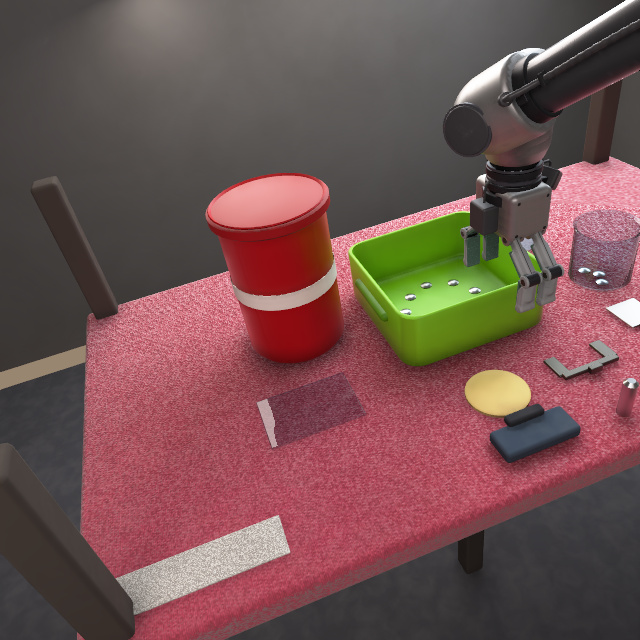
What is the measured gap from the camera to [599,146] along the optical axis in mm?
1401

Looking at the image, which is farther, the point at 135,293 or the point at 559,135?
the point at 559,135

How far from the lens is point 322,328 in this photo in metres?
0.968

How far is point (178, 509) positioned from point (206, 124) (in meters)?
1.729

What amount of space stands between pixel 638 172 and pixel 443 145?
127.1 cm

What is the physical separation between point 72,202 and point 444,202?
1.691 m

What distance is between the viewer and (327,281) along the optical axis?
0.931 metres

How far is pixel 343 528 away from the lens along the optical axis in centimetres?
72.6

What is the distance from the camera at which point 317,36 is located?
6.895 feet

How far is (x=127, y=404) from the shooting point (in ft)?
3.229

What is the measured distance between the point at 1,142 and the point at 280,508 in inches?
72.74

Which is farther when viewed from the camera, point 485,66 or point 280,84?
point 485,66

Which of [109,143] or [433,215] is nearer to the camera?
[433,215]

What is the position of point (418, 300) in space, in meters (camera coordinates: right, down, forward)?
(0.194, -0.038, 1.078)

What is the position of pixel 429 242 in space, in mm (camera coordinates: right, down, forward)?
(228, -162, 1139)

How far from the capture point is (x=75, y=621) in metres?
0.605

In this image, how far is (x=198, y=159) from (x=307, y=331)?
150.1 centimetres

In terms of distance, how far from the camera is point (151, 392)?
100.0cm

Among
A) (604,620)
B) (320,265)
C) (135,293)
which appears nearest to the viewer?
(320,265)

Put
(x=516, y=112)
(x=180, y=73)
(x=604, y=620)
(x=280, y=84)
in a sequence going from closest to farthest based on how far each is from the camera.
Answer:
1. (x=516, y=112)
2. (x=604, y=620)
3. (x=180, y=73)
4. (x=280, y=84)

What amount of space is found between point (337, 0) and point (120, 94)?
2.894 feet

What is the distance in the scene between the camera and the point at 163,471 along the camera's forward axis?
85.0 cm

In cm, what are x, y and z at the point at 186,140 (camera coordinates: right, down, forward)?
(-52.7, -70.9, 215.7)
